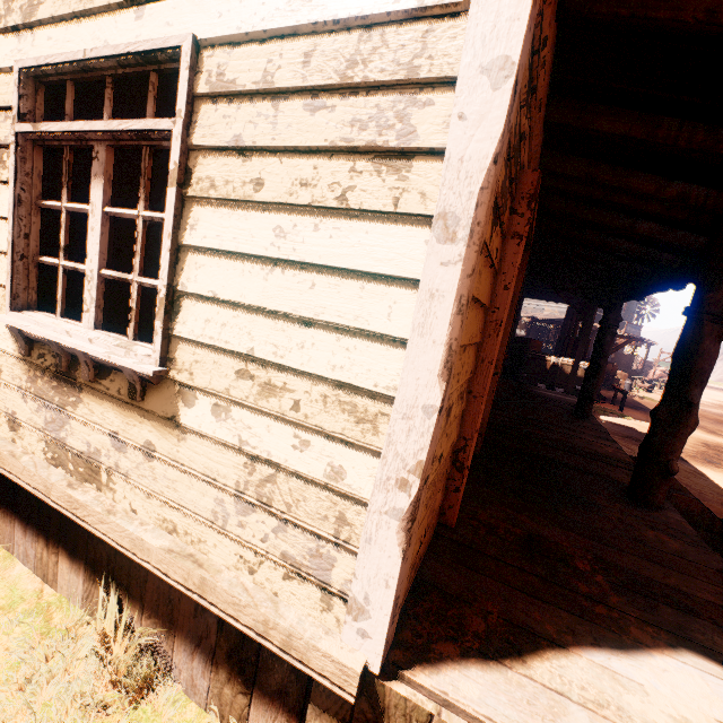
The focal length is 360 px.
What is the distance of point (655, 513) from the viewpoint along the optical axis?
10.9 ft

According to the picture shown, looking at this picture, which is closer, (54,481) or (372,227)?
(372,227)

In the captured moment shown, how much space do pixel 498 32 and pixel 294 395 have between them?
139cm

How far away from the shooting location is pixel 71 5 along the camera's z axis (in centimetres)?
188

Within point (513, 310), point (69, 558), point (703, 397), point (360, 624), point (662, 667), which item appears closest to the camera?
point (360, 624)

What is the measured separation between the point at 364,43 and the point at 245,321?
112 cm

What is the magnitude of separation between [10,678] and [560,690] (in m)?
2.77

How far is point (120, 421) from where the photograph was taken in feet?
6.47

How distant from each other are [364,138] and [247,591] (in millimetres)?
1924

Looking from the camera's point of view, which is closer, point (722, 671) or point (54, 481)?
point (722, 671)

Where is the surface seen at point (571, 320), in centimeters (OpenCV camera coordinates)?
(1091, -215, 1881)

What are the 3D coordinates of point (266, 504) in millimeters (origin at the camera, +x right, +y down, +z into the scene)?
(-421, 630, 1595)

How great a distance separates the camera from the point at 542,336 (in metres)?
29.8

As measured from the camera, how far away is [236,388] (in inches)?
63.8

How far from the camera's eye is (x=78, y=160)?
220 centimetres

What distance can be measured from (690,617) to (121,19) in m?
4.33

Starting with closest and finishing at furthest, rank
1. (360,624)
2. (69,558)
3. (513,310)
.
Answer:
1. (360,624)
2. (69,558)
3. (513,310)

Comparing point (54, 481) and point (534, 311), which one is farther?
point (534, 311)

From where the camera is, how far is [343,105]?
1.33 metres

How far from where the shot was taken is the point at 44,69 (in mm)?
2006

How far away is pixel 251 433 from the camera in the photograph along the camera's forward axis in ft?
5.28

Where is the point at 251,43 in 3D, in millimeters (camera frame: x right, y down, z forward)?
(-449, -1297, 1475)

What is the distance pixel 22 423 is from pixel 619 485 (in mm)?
5250
